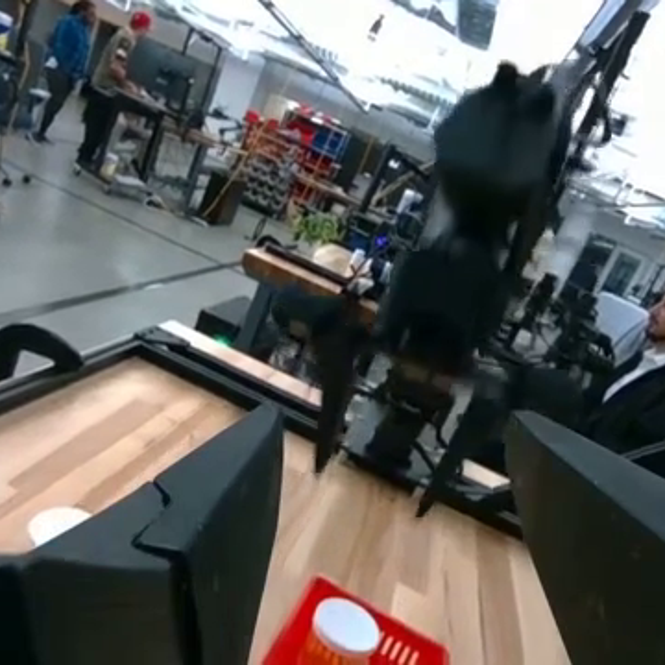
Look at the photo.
jaw tips to the white cap seen at column 342, row 621 forward along the tool axis (metres) = 0.212
the white cap seen at column 342, row 621 left-right relation to gripper = left
wrist image vertical delta from the tool axis to the white cap seen at column 342, row 621 (metres; positive means down) = 0.258
